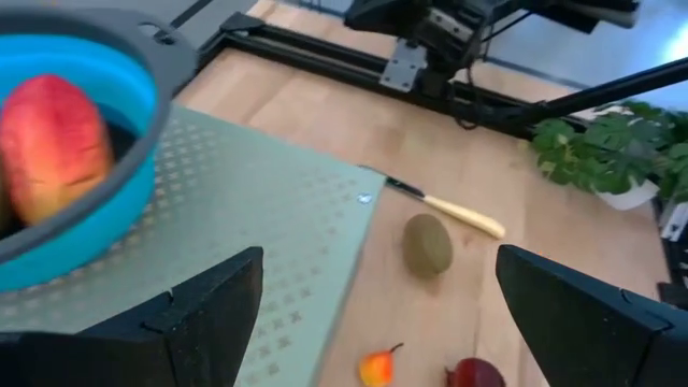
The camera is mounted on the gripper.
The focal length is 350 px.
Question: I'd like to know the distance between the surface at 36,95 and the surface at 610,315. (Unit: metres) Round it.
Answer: 0.29

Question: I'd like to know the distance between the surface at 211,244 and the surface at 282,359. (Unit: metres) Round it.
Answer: 0.09

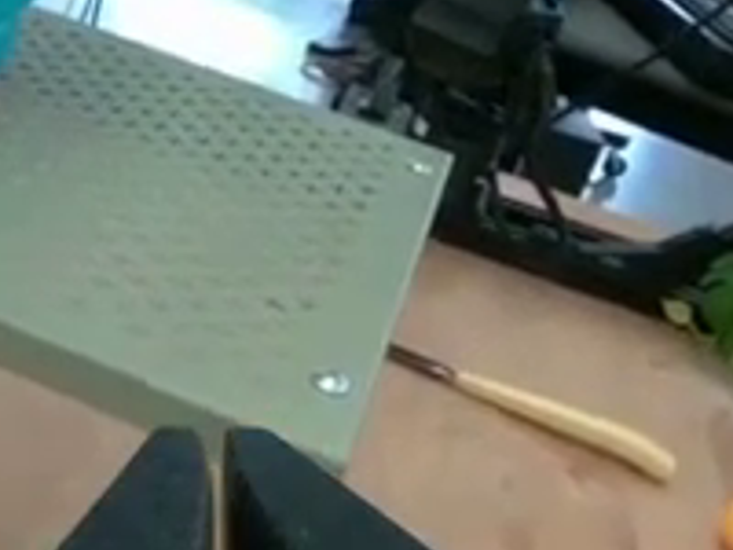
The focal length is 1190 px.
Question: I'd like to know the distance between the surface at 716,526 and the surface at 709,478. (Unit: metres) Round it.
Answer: 0.04

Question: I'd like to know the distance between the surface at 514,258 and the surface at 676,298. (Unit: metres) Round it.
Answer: 0.10

